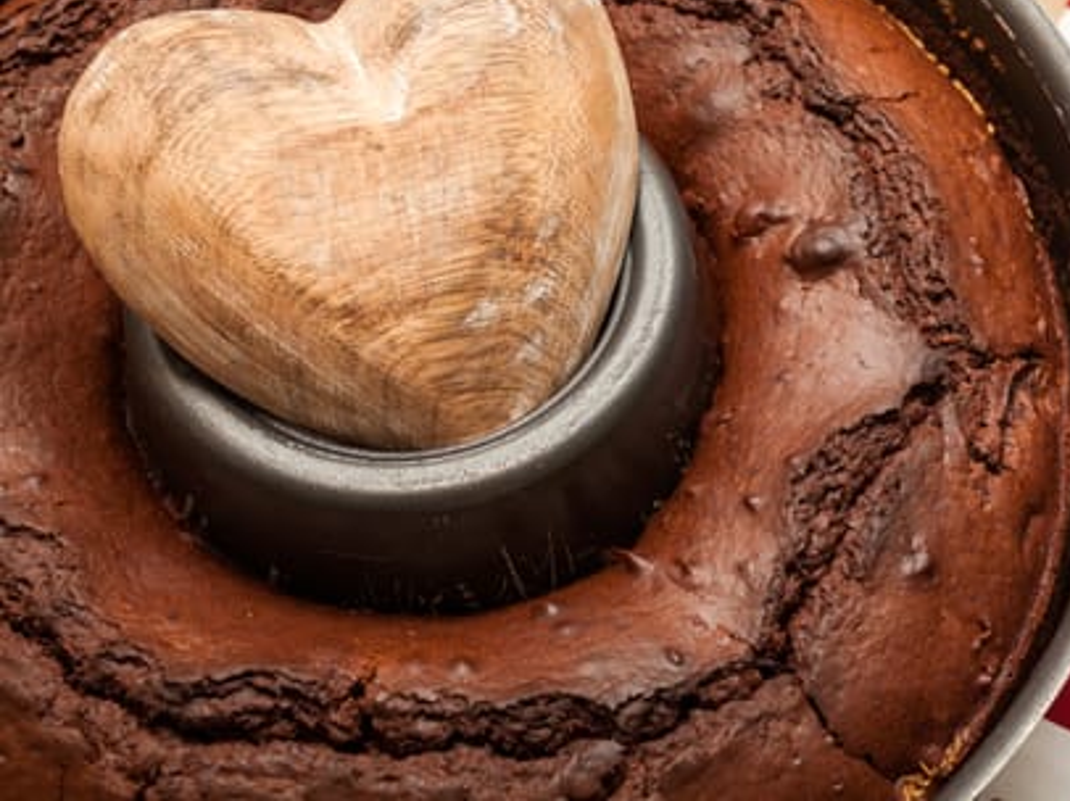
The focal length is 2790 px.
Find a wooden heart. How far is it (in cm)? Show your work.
Location: (370, 188)
Endpoints: (80, 230), (633, 151)
Size in pixels = √((633 - 80)² + (230 - 151)²) = 559 px
Real size ≈ 9.5 cm
Depth = focal length · real size / size in pixels = 2790 · 9.5 / 559 = 47.4 cm
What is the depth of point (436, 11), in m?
0.48
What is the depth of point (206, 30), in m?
0.48
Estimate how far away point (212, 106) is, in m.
0.47
